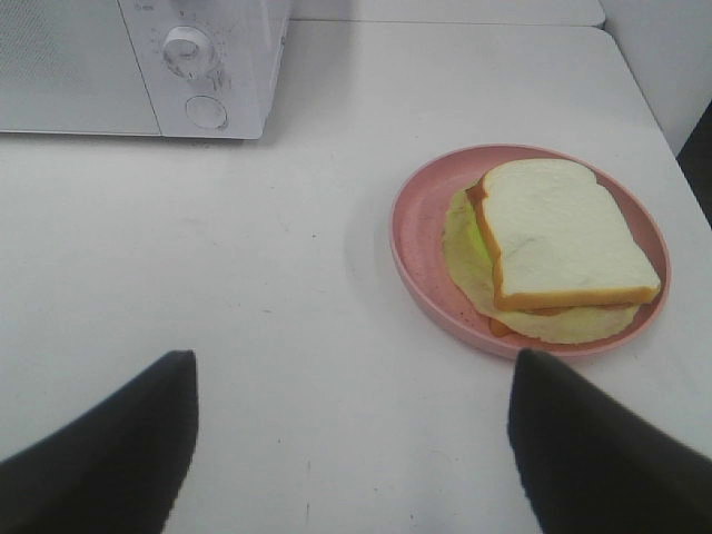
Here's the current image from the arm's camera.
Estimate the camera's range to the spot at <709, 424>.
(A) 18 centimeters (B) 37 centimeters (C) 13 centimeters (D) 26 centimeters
B
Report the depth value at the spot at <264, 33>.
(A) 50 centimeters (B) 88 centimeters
A
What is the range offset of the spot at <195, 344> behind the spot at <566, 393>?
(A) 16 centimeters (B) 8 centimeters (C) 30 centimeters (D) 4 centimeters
C
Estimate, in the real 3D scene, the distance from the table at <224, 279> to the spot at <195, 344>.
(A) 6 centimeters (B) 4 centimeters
A
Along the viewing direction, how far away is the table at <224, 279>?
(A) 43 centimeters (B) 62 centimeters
A
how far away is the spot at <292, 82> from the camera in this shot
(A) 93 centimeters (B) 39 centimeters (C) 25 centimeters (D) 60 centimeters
D
